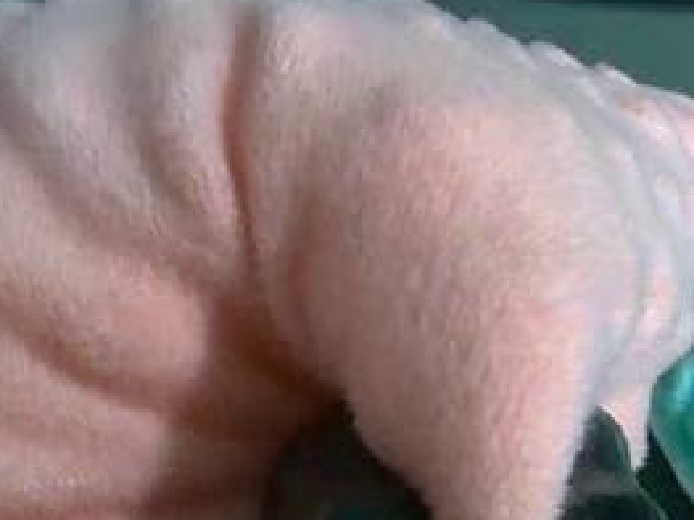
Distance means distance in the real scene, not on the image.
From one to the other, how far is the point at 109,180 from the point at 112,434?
0.023 meters

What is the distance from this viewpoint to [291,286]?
0.293 ft

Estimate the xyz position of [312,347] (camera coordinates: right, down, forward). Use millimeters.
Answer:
(-3, 7, 88)

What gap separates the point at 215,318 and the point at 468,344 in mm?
31

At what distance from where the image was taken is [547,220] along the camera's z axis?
0.254 ft

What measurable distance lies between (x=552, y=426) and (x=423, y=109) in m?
0.028

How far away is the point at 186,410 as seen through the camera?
3.76 inches

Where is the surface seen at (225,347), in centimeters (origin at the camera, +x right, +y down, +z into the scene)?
(-1.1, 0.8, 9.4)

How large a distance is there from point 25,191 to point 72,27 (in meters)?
0.020

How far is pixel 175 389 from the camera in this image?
9.5cm

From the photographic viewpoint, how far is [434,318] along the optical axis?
2.88 inches

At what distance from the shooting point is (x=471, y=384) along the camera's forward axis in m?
0.070

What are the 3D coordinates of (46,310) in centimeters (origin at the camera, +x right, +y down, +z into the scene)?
(-2.7, 0.5, 9.5)

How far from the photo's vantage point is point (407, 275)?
7.6 centimetres

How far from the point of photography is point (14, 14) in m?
0.120

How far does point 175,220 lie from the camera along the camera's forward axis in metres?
0.094

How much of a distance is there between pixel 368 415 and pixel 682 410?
0.900ft
